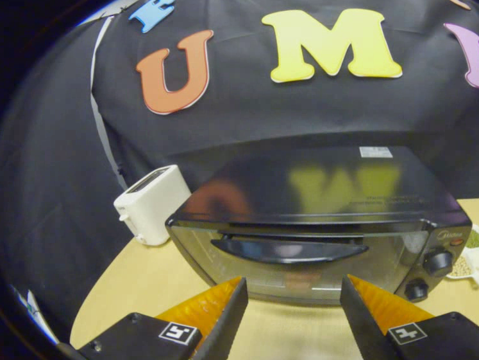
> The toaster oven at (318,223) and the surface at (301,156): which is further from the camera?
The surface at (301,156) is further.
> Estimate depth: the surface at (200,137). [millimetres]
Roughly 652 millimetres.
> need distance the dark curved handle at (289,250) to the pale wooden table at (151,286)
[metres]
About 0.382 metres apart.
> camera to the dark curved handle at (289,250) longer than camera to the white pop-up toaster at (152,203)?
No.
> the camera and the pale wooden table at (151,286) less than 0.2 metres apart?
No.
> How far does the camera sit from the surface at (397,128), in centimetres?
I'd estimate 42.6 centimetres.
